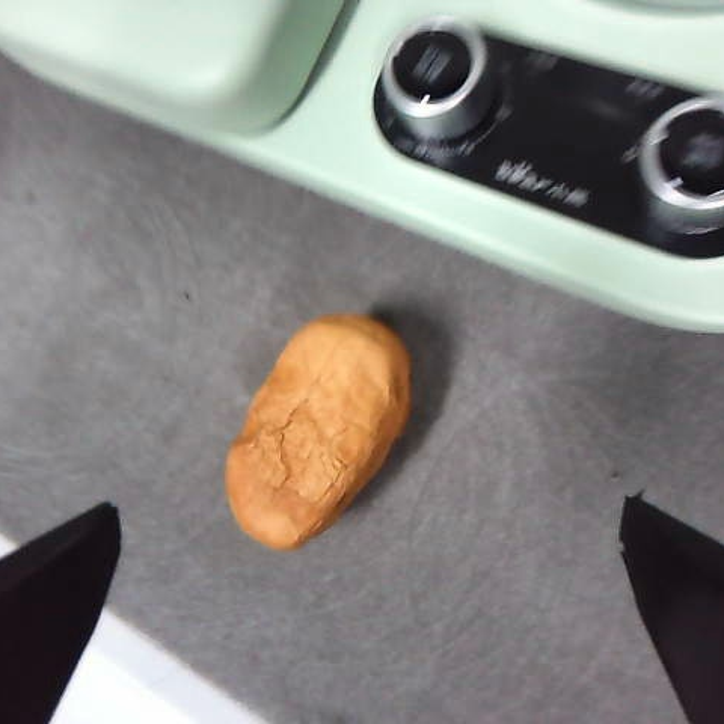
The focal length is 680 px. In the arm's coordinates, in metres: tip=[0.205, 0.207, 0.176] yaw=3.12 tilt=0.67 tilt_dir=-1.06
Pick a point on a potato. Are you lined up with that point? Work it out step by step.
Potato: at (329, 411)
Going straight down, the gripper lands at: (514, 508)
Error right in the image ≈ -0.056 m
Error up in the image ≈ 0.034 m
Image right, in the arm's axes = (cos(yaw), sin(yaw)) = (cos(3.12), sin(3.12)) = (-1.000, 0.022)
Image up, in the arm's axes = (-sin(yaw), cos(yaw)) = (-0.022, -1.000)
Move = error right * image right + error up * image up = -0.056 * (-1.000, 0.022) + 0.034 * (-0.022, -1.000) = (0.055, -0.035) m
Target = tip + move = (0.205, 0.207) + (0.055, -0.035) = (0.260, 0.172) m
Length of the move = sqrt(0.055^2 + (-0.035)^2) = 0.065 m
Lined up (within 0.02 m)? 0.065 >= 0.02, so no
